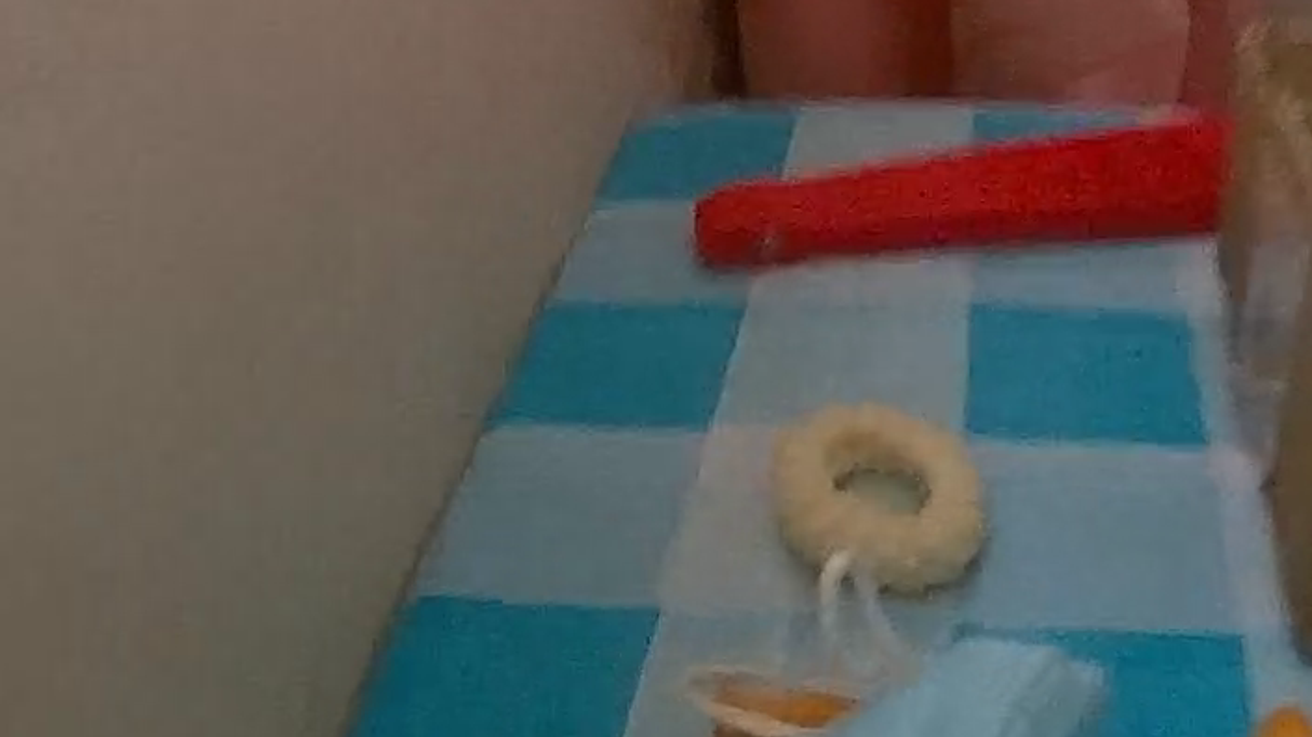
### To tow the cream scrunchie further from the centre of the photo, which side of it should the rope be tied to, right or left?
Right

### Assuming grippers parked at each side edge of the image and the closer one picks things up, will the right gripper pick up the cream scrunchie?
Yes

